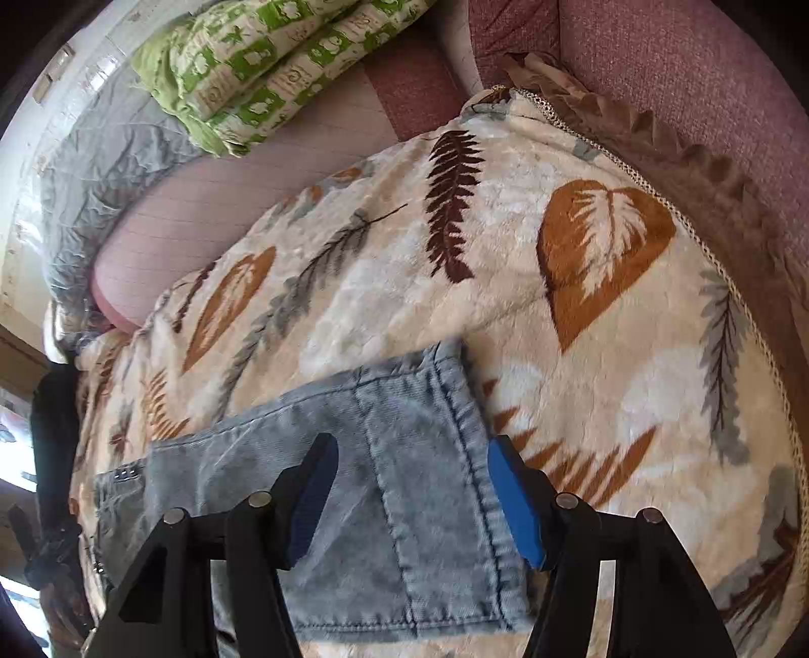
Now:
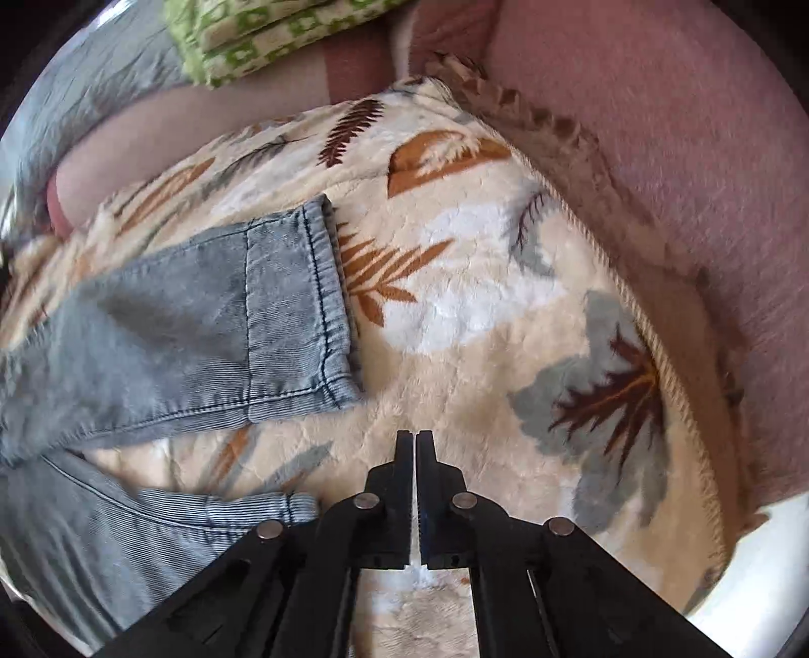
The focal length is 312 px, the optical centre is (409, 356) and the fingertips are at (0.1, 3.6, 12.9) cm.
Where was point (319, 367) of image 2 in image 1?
[493, 598]
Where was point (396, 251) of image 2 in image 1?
[592, 460]
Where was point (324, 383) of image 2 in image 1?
[501, 617]
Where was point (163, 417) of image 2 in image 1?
[318, 627]
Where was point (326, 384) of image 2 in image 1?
[504, 619]
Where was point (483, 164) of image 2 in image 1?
[659, 257]
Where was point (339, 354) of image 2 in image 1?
[519, 592]
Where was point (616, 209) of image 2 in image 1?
[796, 311]
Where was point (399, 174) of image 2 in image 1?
[561, 293]
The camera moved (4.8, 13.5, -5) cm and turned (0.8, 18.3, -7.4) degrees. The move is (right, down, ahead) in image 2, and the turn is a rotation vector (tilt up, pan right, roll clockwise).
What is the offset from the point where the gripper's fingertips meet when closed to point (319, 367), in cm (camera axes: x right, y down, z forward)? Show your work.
Match in image 1: (493, 598)
Lens distortion: too large to triangulate
Depth by eye ≈ 15.8 cm
Right of the camera = (x - centre x) × depth / focal length = (319 - 409) × 15.8 / 312 = -4.6 cm
Down from the camera = (y - centre y) × depth / focal length = (367 - 356) × 15.8 / 312 = 0.6 cm
Offset = (right, down, depth) - fingertips = (-4.6, 0.6, 15.8) - (0.1, 3.6, 12.9) = (-4.7, -3.0, 2.9) cm
Between the fingers? no
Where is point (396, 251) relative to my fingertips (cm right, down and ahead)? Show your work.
Match in image 1: (592, 460)
Lens distortion: too large to triangulate
Depth by eye ≈ 20.2 cm
Right of the camera ≈ -0.9 cm
Down from the camera ≈ -7.1 cm
Offset = (right, down, depth) - fingertips = (-0.9, -7.1, 20.2) - (0.1, 3.6, 12.9) = (-1.0, -10.7, 7.3) cm
Between the fingers? no
